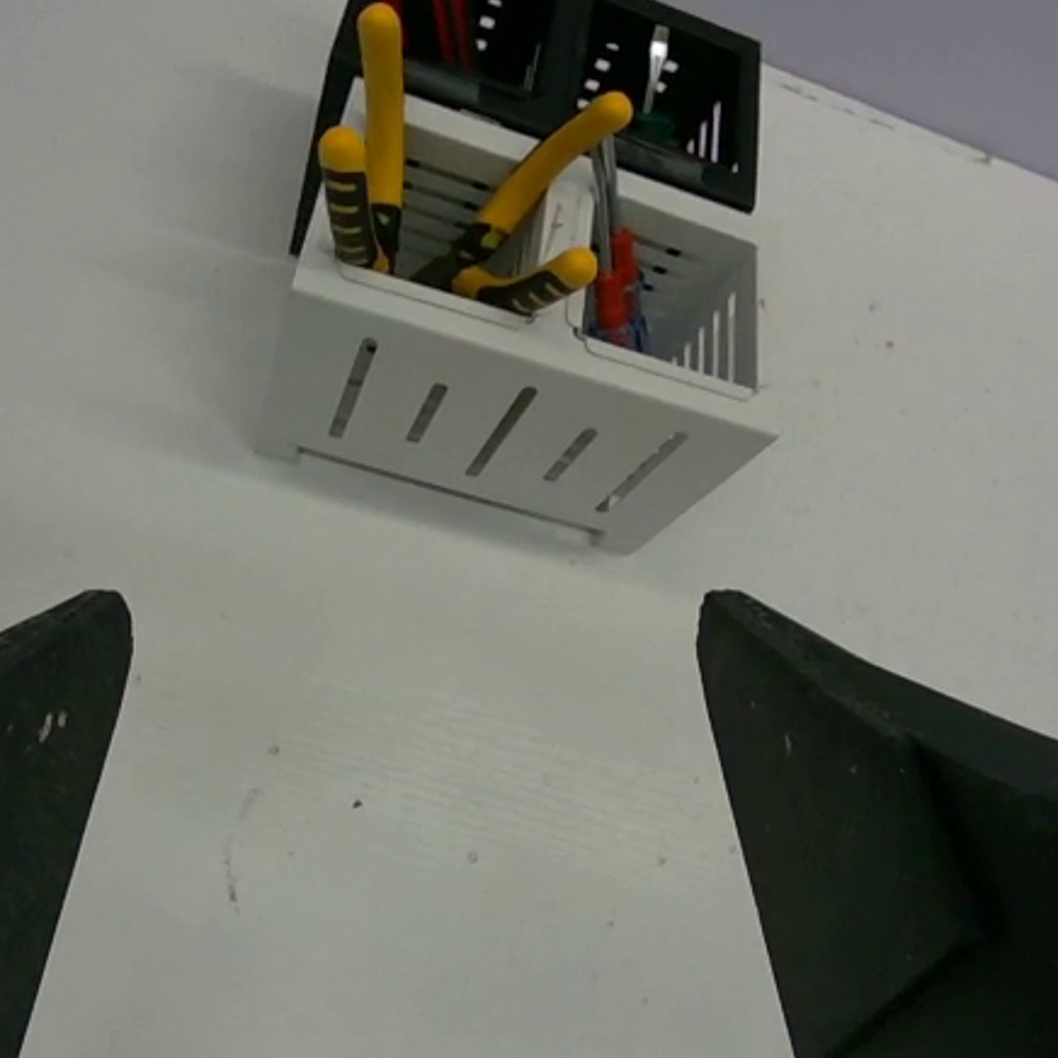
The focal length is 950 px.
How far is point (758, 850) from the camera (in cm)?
12.2
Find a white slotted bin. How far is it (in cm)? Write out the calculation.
Position in the image: (423, 384)
Endpoints: (300, 265), (758, 392)
Size in the image = √((758 − 300)² + (392 − 265)²) = 475 px
Real size ≈ 17.2 cm
Distance from the camera = focal length × real size ÷ size in the image = 950 × 17.2 ÷ 475 = 34.4 cm
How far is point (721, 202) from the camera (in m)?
0.394
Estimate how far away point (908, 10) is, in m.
0.599
